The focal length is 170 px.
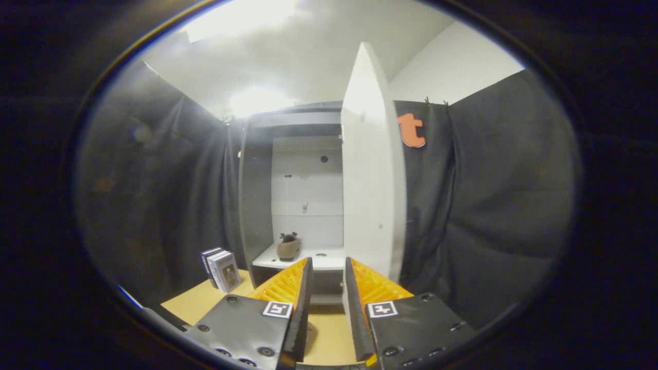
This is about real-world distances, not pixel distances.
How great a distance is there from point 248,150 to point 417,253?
1.078 meters

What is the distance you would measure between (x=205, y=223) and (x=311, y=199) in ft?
2.465

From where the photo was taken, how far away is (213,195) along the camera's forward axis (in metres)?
0.918

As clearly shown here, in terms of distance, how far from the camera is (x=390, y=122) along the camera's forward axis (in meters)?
0.160

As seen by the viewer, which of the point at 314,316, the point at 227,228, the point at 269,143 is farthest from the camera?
the point at 227,228

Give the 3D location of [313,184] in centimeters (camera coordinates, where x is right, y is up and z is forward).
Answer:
(-9.6, 4.2, 80.9)

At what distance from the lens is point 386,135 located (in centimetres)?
16.5

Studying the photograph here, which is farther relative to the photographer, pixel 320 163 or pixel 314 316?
pixel 320 163

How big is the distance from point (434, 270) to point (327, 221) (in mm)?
836

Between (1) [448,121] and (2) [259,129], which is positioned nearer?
(2) [259,129]

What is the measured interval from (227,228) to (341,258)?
83.2cm

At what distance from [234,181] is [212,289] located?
796 mm

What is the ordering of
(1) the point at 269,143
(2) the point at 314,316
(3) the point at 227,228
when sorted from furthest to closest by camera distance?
(3) the point at 227,228 → (1) the point at 269,143 → (2) the point at 314,316

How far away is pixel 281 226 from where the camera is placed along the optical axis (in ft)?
2.587

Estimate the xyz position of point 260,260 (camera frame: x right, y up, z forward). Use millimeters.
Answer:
(-264, -285, 519)

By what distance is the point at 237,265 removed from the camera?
0.932m

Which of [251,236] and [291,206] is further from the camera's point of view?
[291,206]

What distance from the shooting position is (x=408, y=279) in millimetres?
918

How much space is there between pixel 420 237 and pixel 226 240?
1259mm

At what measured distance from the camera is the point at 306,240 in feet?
2.627

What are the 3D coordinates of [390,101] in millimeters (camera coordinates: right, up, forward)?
(66, 121, 162)

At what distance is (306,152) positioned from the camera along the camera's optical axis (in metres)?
0.809

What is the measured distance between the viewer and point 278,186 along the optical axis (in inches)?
31.13
